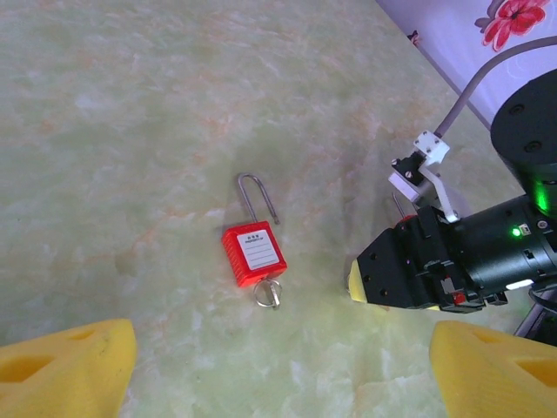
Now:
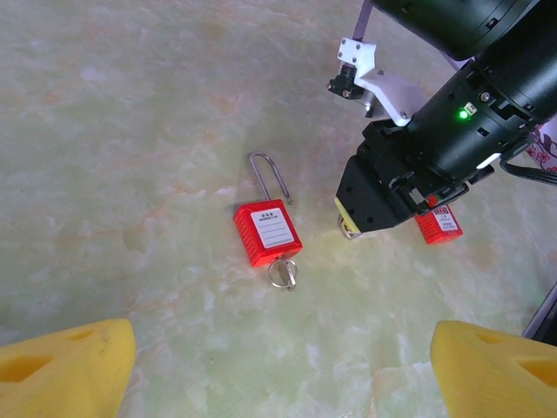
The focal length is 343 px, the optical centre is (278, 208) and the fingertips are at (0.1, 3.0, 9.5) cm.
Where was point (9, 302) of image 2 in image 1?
[5, 328]
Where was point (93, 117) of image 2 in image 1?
[87, 144]
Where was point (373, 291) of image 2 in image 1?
[358, 307]
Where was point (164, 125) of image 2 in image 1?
[155, 150]
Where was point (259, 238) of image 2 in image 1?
[245, 260]
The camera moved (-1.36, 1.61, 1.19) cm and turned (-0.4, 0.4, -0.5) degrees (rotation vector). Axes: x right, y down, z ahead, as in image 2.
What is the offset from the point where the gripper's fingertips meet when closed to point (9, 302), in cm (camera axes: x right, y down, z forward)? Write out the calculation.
In image 1: (5, 328)
Lens distortion: small
Without the rotation = (5, 328) rotated by (0.4, -0.4, 0.5) degrees = (1, 324)
Parallax in y = 324 - 302 = 22 px
Pixels from centre = 324 - 208 = 116 px
Depth = (focal length × move down - pixels from centre × move ahead) / parallax = (343 × 1.61 - 116 × 1.19) / 22 = (552.23 - 138.04) / 22 = 414.19 / 22 = 18.8 cm
Right of the camera ≈ -15.0 cm
Down from the camera ≈ 5.2 cm
Offset = (right, down, depth) - fingertips = (-15.0, 5.2, 18.8) - (0.1, 3.0, 9.5) = (-15.1, 2.2, 9.3) cm
Is that point where the fingertips would close? no
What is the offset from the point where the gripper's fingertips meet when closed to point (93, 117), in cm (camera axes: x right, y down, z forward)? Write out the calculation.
In image 1: (87, 144)
Lens distortion: small
Without the rotation = (87, 144) rotated by (0.4, -0.4, 0.5) degrees = (84, 140)
Parallax in y = 140 - 117 = 23 px
Pixels from centre = 140 - 208 = -68 px
Depth = (focal length × move down - pixels from centre × move ahead) / parallax = (343 × 1.61 - (-68) × 1.19) / 23 = (552.23 - (-80.92)) / 23 = 633.15 / 23 = 27.5 cm
Right of the camera ≈ -15.0 cm
Down from the camera ≈ -7.4 cm
Offset = (right, down, depth) - fingertips = (-15.0, -7.4, 27.5) - (0.1, 3.0, 9.5) = (-15.1, -10.4, 18.0) cm
Is that point where the fingertips would close? no
